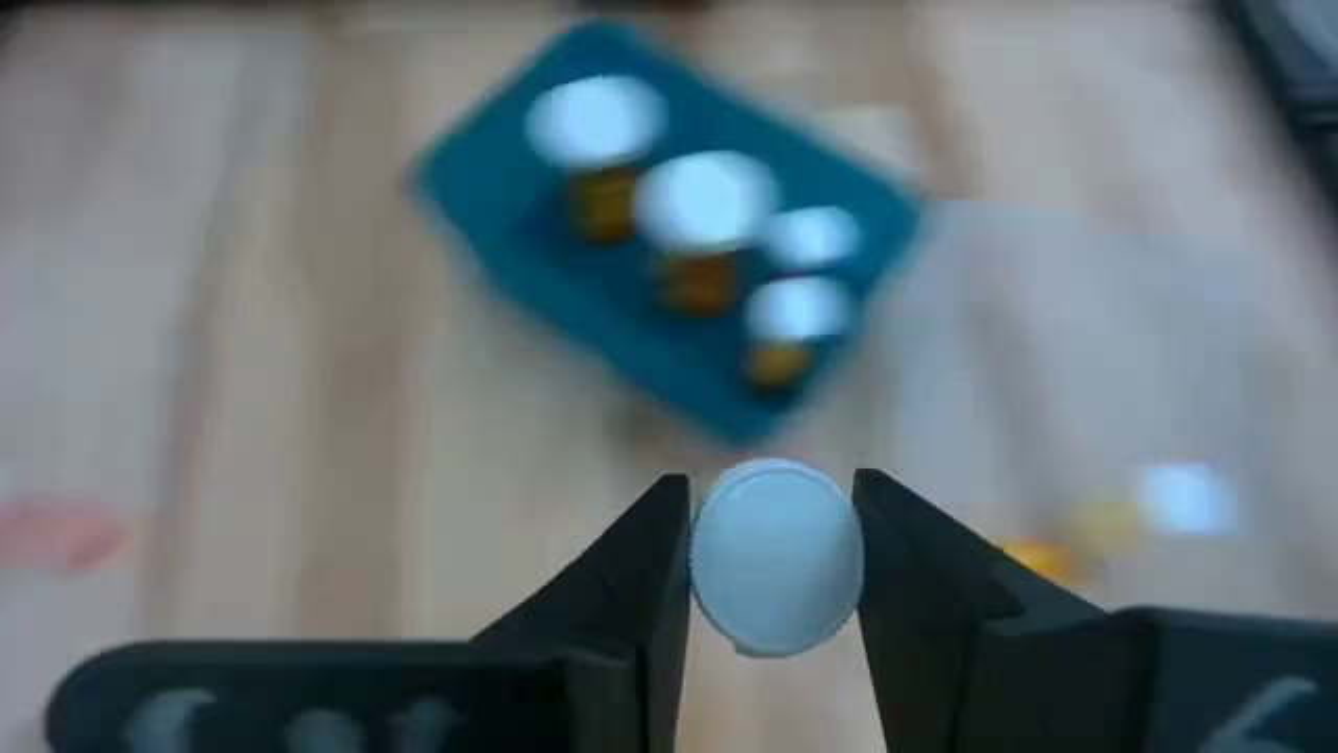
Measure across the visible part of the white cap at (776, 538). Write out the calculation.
True size ≈ 2.7 cm
Opposite edges: (776, 461), (776, 655)
Apparent size = 655 − 461 = 194 px
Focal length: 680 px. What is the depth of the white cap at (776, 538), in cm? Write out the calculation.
Depth = focal length × true size / apparent size = 680 × 2.7 / 194 = 9.5 cm
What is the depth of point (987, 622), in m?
0.059
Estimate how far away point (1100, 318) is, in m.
0.345
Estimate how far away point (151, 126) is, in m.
0.356
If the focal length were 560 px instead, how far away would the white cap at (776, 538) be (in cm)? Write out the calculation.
Depth = focal length × true size / apparent size = 560 × 2.7 / 194 = 7.8 cm
